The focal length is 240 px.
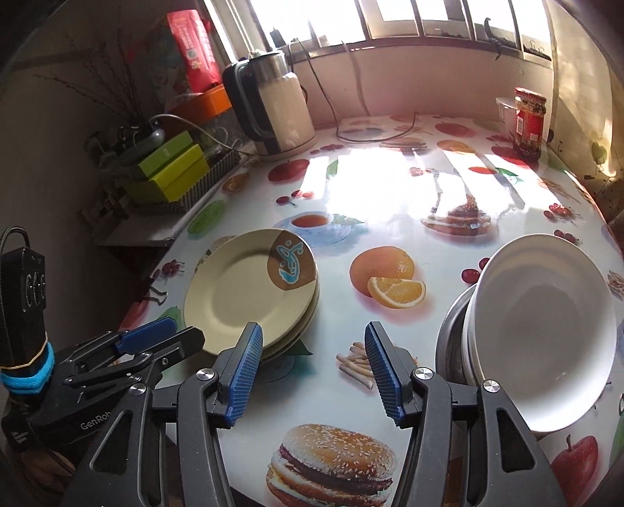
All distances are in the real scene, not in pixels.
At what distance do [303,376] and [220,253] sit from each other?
0.554 feet

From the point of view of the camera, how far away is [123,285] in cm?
85.2

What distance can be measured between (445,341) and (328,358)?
0.318 feet

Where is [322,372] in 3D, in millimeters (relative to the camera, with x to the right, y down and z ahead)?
(9, 88, 184)

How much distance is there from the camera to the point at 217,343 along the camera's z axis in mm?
201

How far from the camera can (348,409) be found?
0.520ft

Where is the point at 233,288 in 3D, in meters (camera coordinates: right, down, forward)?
(-0.082, 0.024, 0.243)

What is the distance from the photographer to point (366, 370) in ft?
0.573

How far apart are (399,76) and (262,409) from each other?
0.711 m

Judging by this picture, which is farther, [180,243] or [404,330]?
[180,243]

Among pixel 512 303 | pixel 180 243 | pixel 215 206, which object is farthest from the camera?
pixel 215 206

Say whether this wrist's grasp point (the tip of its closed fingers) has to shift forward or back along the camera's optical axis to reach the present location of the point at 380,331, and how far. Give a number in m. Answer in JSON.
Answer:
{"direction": "back", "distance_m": 0.021}

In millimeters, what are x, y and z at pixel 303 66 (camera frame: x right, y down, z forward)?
(-23, -546, 492)

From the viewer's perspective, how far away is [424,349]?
17.0cm

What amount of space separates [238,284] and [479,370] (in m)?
0.223

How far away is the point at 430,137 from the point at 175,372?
57.5 cm

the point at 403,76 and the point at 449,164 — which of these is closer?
the point at 449,164

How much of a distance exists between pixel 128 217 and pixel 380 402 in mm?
886

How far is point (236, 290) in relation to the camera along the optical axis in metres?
0.239

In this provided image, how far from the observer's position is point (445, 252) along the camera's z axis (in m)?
0.220

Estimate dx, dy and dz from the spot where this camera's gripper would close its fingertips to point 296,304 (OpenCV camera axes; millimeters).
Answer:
(-14, -4, 70)

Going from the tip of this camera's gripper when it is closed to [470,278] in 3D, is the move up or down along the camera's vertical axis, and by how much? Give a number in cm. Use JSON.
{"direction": "up", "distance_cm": 2.4}

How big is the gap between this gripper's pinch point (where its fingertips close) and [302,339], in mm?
86

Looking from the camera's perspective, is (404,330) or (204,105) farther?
(204,105)

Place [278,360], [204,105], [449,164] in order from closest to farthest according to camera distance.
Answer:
[278,360] < [449,164] < [204,105]

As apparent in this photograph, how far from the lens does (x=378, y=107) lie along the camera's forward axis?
0.530 m

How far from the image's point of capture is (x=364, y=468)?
12.3 cm
